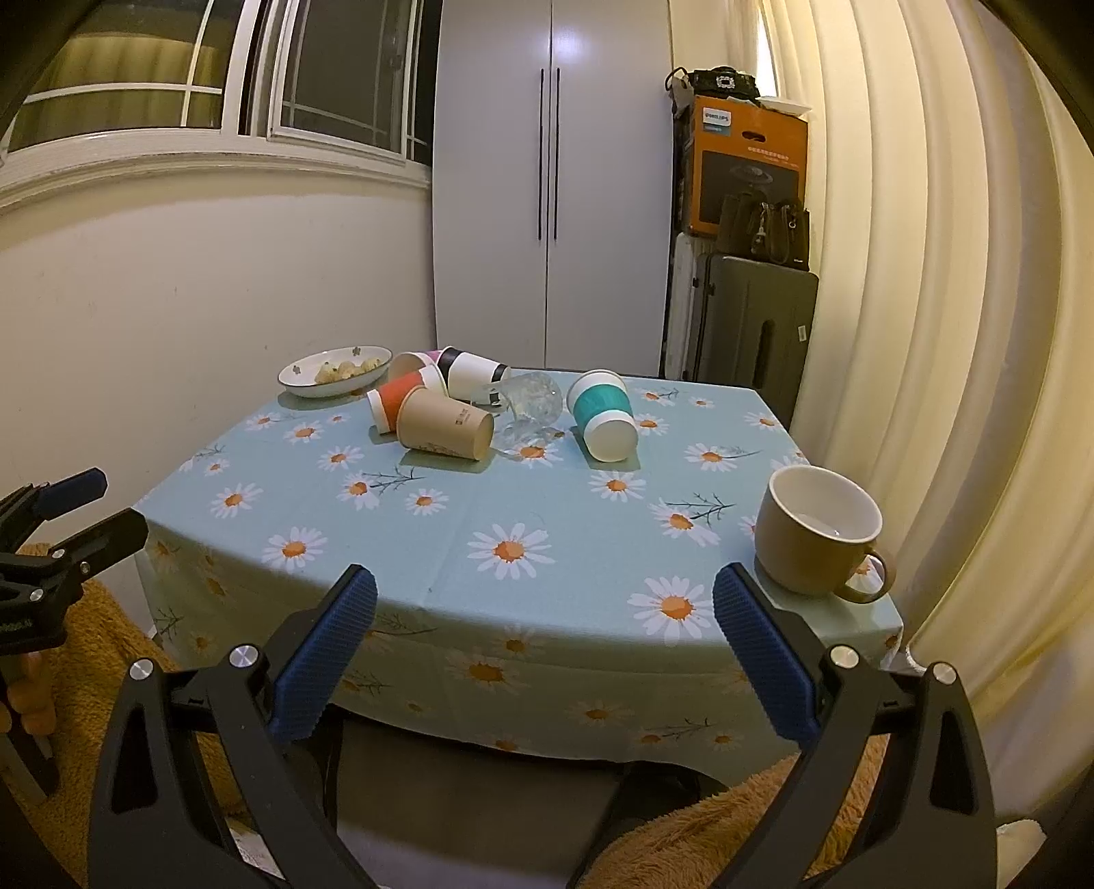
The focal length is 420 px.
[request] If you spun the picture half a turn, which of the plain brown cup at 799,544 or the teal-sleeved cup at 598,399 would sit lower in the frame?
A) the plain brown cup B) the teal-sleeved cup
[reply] B
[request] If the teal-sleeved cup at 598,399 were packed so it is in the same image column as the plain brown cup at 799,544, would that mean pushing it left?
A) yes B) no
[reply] B
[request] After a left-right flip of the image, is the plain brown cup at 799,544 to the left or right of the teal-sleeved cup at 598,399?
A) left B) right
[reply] A
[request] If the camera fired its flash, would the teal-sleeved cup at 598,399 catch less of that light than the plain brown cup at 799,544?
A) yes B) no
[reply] A
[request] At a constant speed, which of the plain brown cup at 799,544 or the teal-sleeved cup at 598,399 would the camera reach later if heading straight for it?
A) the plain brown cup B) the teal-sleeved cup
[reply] B
